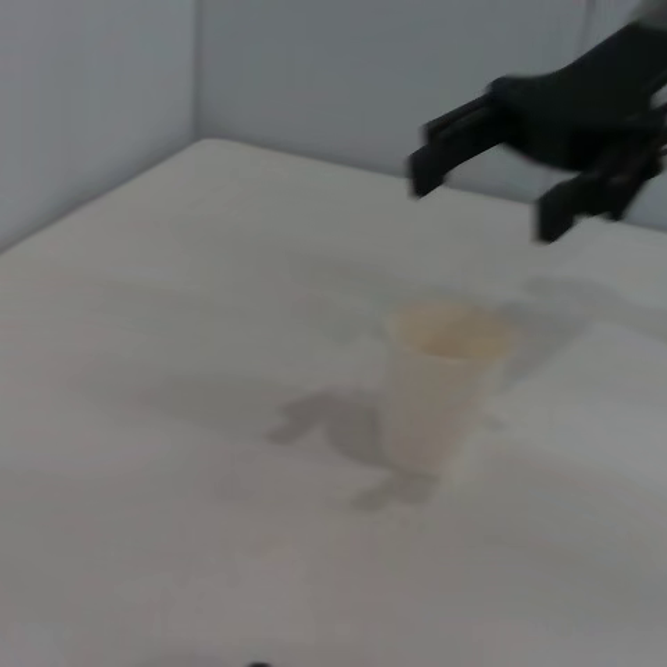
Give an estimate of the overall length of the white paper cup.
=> 0.096 m
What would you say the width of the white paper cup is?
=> 0.055 m
